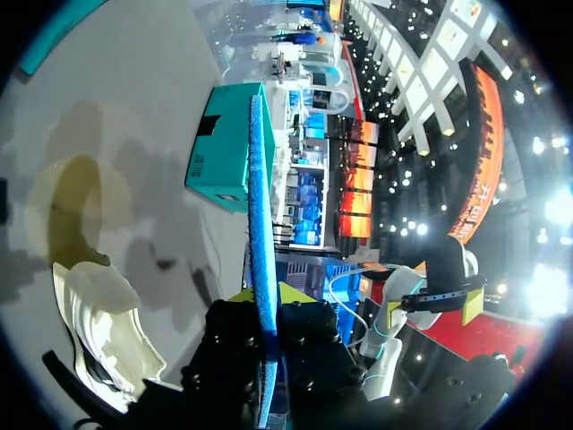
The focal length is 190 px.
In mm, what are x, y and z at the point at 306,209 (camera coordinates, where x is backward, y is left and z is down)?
(-6496, -899, -182)

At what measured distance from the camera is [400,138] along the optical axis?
508.0 centimetres

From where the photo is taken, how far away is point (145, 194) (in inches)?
10.33

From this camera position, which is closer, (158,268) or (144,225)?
(144,225)

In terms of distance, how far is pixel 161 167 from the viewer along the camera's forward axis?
297 mm

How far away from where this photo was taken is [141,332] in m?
0.14

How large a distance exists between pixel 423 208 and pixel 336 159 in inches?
139.13

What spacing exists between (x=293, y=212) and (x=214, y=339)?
21.204ft

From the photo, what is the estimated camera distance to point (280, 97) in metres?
4.72

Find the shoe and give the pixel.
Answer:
[98,323]

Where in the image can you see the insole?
(260,223)

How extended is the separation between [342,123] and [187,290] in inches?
294.11

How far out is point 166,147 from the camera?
299 millimetres

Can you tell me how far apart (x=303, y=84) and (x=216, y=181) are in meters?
5.87

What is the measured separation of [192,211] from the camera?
43.7cm

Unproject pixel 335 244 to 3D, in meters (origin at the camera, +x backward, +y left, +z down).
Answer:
(-6.462, -1.936, 1.047)

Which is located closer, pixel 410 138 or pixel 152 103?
pixel 152 103

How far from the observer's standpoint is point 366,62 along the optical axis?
5707 millimetres
